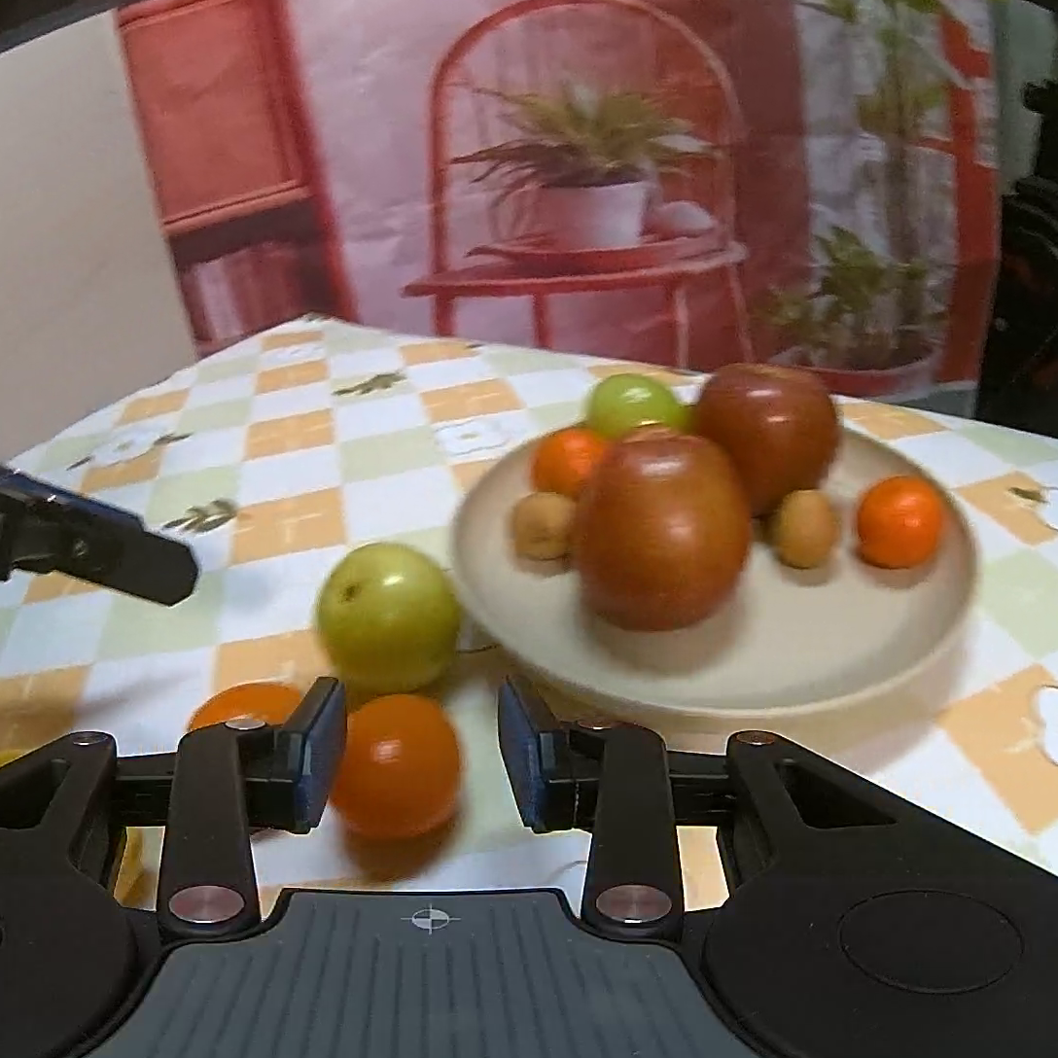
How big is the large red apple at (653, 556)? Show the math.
True span ≈ 6.3 cm
Endpoints: (631, 630), (691, 436)
Apparent span = √((691 − 631)² + (630 − 436)²) = 203 px
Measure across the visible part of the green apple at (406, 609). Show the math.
True span ≈ 4.2 cm
Endpoints: (322, 645), (452, 591)
Apparent span = √((452 − 322)² + (645 − 591)²) = 141 px
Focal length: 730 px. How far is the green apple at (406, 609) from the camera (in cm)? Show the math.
Distance from the camera = focal length × true span / apparent span = 730 × 4.2 / 141 = 21.7 cm
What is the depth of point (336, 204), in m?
0.80
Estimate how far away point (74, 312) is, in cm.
112.3
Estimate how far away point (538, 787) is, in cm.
10.2
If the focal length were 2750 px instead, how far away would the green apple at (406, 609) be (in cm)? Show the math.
Distance from the camera = focal length × true span / apparent span = 2750 × 4.2 / 141 = 81.9 cm
